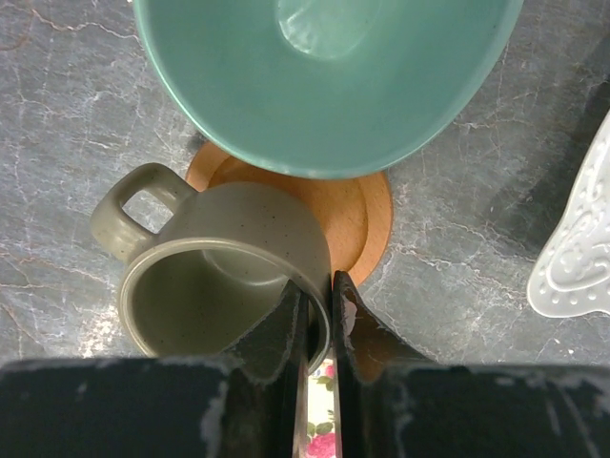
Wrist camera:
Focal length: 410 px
The z-distance from the camera to the spot at (184, 65) is four inches.
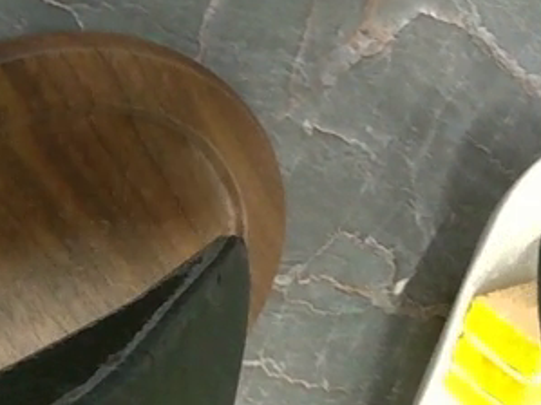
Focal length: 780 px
The z-distance from the camera to the spot at (29, 313) is six inches.
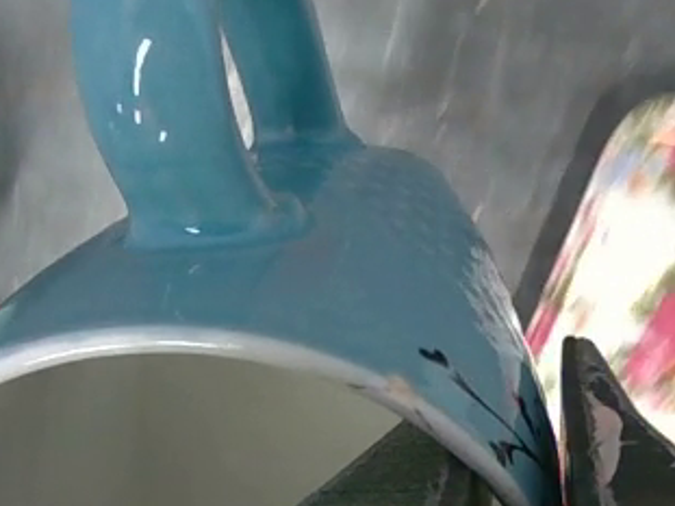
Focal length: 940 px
The z-distance from the camera to the spot at (448, 446) is four inches.
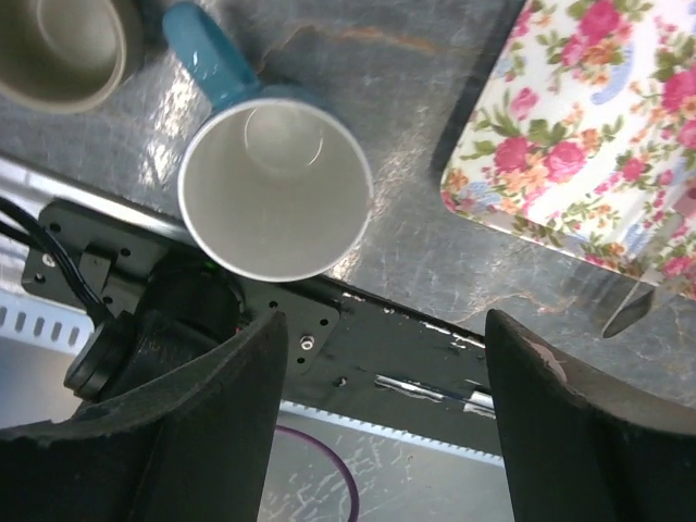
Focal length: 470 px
The z-distance from the camera to the spot at (360, 127) is twelve inches.
